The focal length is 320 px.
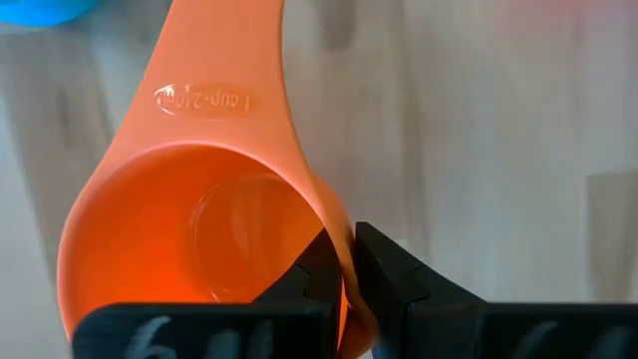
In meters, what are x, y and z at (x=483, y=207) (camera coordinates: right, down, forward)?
(0.083, 0.013, 0.163)

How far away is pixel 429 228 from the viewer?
0.535 feet

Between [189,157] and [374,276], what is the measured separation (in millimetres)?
61

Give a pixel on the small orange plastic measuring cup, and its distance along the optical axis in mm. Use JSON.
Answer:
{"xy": [189, 229], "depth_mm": 124}

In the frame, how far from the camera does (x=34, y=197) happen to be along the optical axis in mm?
151

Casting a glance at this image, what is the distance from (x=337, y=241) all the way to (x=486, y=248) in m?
0.12

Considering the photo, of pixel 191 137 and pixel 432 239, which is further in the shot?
pixel 432 239

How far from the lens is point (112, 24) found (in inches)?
5.62

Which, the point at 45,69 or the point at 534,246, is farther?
the point at 534,246

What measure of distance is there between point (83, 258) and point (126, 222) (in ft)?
0.05

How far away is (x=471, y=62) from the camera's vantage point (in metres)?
0.15

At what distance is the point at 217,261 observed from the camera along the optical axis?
0.419 feet

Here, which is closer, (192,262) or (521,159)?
(192,262)

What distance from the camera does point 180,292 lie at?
11.6 cm

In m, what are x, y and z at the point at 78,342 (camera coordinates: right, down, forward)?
(-0.028, 0.018, 0.036)

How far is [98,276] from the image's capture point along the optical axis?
3.63 inches

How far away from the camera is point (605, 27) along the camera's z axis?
6.04 inches

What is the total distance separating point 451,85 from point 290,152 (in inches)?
4.35
